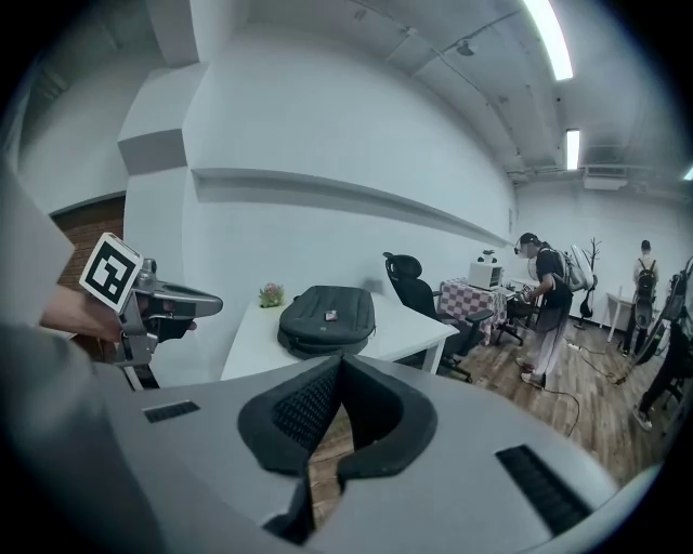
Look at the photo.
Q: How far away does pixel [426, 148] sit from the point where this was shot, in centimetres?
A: Approx. 122.0cm.
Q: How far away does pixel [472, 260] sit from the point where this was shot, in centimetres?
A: Approx. 213.9cm.
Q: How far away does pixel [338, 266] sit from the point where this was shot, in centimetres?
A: Approx. 119.3cm.
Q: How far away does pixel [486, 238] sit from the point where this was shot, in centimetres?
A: Approx. 233.2cm.
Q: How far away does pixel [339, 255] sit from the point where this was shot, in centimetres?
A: Approx. 118.5cm.
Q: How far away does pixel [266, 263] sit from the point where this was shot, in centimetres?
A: Approx. 97.4cm.
